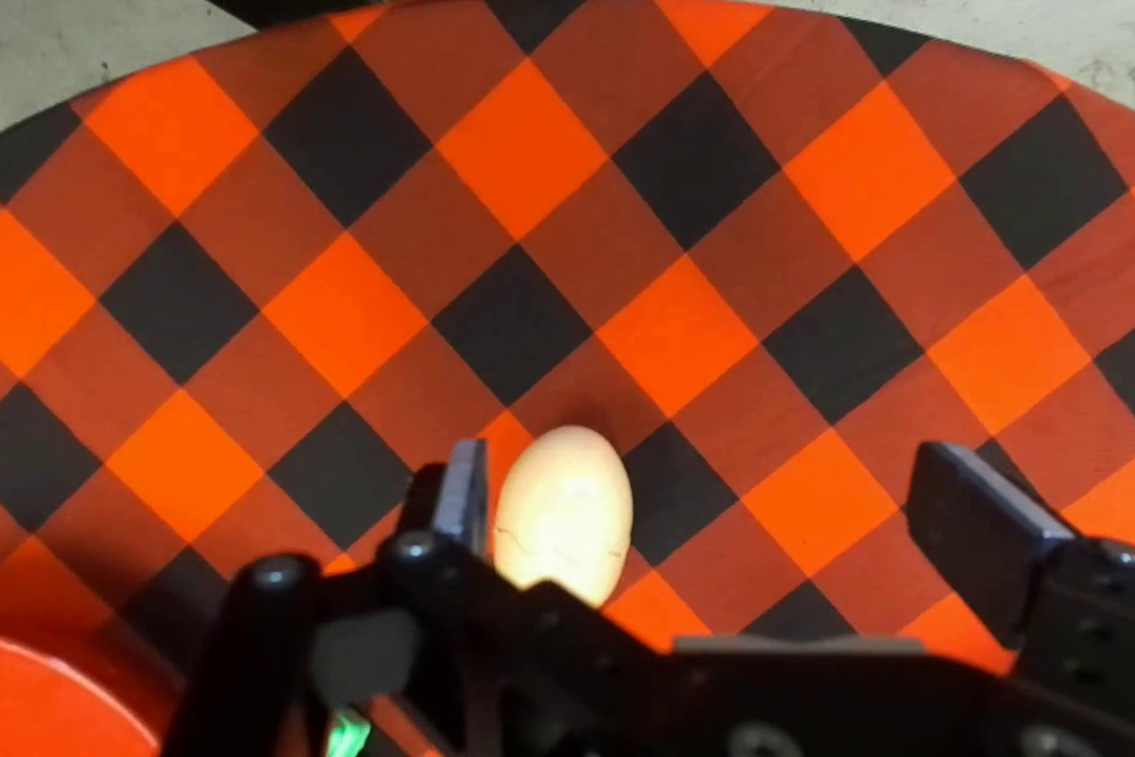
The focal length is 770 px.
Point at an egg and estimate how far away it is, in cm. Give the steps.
Position in the image: (565, 500)
Edges: (500, 495), (631, 527)
Apparent span = sqrt((631 - 500)^2 + (527 - 495)^2) = 135 px
Real span: about 4.1 cm
Depth = focal length * real span / apparent span = 770 * 4.1 / 135 = 23.4 cm
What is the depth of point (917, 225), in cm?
24.9
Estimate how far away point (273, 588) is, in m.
0.103
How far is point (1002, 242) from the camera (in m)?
0.250
